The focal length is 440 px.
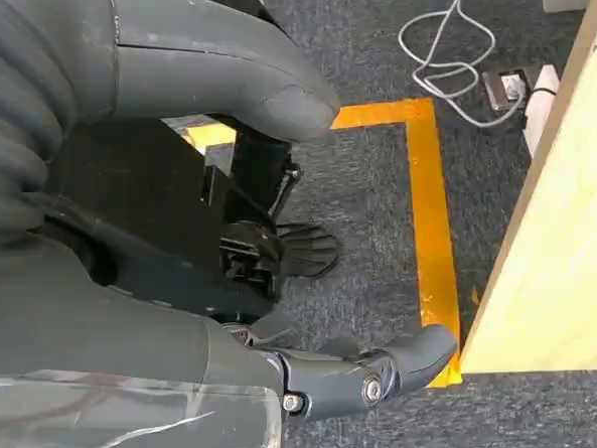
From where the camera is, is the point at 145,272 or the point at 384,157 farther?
the point at 384,157

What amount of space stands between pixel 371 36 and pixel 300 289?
0.689 m

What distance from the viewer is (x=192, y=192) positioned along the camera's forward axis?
301 mm

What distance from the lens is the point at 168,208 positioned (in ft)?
0.909

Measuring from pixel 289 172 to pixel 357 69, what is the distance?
61.2 centimetres

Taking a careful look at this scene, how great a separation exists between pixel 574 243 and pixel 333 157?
2.178ft

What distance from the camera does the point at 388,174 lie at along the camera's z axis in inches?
34.76

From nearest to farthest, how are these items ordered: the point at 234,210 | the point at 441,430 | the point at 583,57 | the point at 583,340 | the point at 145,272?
the point at 583,57 → the point at 145,272 → the point at 234,210 → the point at 583,340 → the point at 441,430

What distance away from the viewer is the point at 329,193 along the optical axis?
884mm

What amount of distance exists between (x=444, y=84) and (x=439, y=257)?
1.453 ft

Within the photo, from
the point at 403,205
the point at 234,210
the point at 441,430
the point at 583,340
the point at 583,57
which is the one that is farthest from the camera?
the point at 403,205

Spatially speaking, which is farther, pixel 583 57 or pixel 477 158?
pixel 477 158

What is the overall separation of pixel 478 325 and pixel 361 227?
1.290 feet

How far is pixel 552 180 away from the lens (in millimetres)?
232

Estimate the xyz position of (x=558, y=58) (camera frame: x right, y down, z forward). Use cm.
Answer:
(61.1, -39.0, 96.7)

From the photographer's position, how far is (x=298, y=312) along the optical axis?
777 millimetres

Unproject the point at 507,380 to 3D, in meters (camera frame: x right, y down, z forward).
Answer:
(0.328, 0.245, 0.648)

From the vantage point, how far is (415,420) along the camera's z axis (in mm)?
653

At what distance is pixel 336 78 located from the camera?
104.6 cm

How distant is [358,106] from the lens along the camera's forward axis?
987mm

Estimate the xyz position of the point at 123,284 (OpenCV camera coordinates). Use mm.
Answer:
(-105, 37, 275)

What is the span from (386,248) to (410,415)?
0.960ft

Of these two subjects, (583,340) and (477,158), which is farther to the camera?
(477,158)
